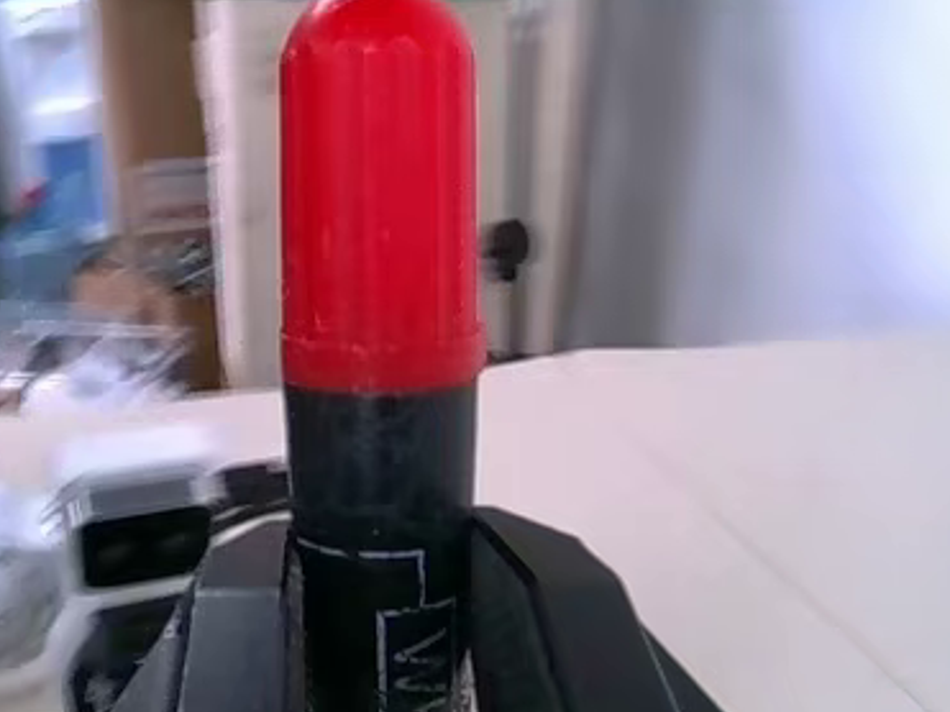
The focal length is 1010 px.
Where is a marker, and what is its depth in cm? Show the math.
Position in the image: (380, 334)
Edges: (293, 528), (467, 528)
Span in pixels = 467 - 293 = 174 px
Actual span ~ 1.5 cm
Distance = focal length * actual span / span in pixels = 1010 * 1.5 / 174 = 8.7 cm
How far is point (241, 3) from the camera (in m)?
0.871
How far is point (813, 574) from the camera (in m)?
0.465
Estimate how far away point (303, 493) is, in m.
0.089
